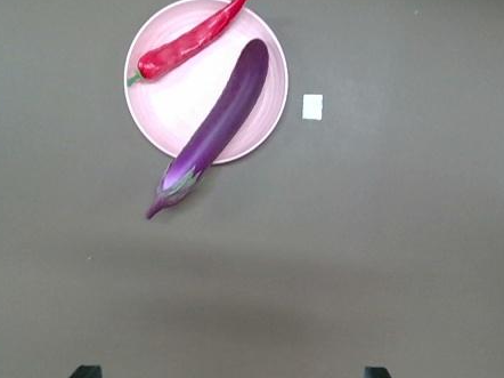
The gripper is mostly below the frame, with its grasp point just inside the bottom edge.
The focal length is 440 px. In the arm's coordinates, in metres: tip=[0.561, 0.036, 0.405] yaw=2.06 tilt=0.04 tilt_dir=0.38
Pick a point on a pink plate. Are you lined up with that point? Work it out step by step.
Pink plate: at (169, 106)
Where the gripper would land: (256, 218)
Error right in the picture ≈ -0.106 m
Error up in the picture ≈ 0.143 m
Picture right, in the arm's axes = (cos(yaw), sin(yaw)) = (cos(2.06), sin(2.06)) = (-0.470, 0.883)
Picture up, in the arm's axes = (-sin(yaw), cos(yaw)) = (-0.883, -0.470)
Move = error right × picture right + error up × picture up = -0.106 × (-0.470, 0.883) + 0.143 × (-0.883, -0.470) = (-0.076, -0.161) m
Goal = tip + move = (0.561, 0.036) + (-0.076, -0.161) = (0.485, -0.125) m
Length of the move = √((-0.076)² + (-0.161)²) = 0.178 m
Lined up (within 0.02 m)? 0.178 ≥ 0.02, so no
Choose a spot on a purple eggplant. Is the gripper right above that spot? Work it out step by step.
Purple eggplant: at (217, 130)
Where the gripper would land: (256, 218)
Error right in the picture ≈ -0.041 m
Error up in the picture ≈ 0.109 m
Picture right, in the arm's axes = (cos(yaw), sin(yaw)) = (cos(2.06), sin(2.06)) = (-0.470, 0.883)
Picture up, in the arm's axes = (-sin(yaw), cos(yaw)) = (-0.883, -0.470)
Move = error right × picture right + error up × picture up = -0.041 × (-0.470, 0.883) + 0.109 × (-0.883, -0.470) = (-0.077, -0.087) m
Goal = tip + move = (0.561, 0.036) + (-0.077, -0.087) = (0.484, -0.051) m
Length of the move = √((-0.077)² + (-0.087)²) = 0.116 m
Lined up (within 0.02 m)? 0.116 ≥ 0.02, so no
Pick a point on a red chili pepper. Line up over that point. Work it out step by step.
Red chili pepper: at (163, 58)
Where the gripper would land: (256, 218)
Error right in the picture ≈ -0.107 m
Error up in the picture ≈ 0.197 m
Picture right, in the arm's axes = (cos(yaw), sin(yaw)) = (cos(2.06), sin(2.06)) = (-0.470, 0.883)
Picture up, in the arm's axes = (-sin(yaw), cos(yaw)) = (-0.883, -0.470)
Move = error right × picture right + error up × picture up = -0.107 × (-0.470, 0.883) + 0.197 × (-0.883, -0.470) = (-0.124, -0.187) m
Goal = tip + move = (0.561, 0.036) + (-0.124, -0.187) = (0.437, -0.151) m
Length of the move = √((-0.124)² + (-0.187)²) = 0.224 m
Lined up to begin with (within 0.02 m)? 0.224 ≥ 0.02, so no
